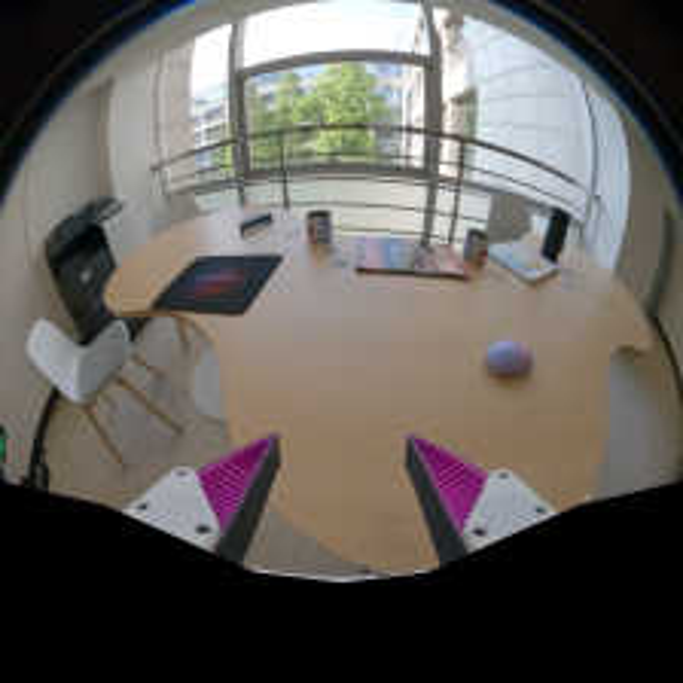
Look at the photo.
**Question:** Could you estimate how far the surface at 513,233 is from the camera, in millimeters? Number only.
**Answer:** 1320

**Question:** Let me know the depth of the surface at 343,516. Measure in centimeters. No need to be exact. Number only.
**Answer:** 25

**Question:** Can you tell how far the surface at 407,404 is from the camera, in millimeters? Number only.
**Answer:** 357

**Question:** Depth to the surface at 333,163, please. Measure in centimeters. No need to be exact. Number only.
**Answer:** 164

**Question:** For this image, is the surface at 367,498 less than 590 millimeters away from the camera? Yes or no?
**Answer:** yes

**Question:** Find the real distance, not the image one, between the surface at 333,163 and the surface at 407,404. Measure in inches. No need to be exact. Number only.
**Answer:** 75

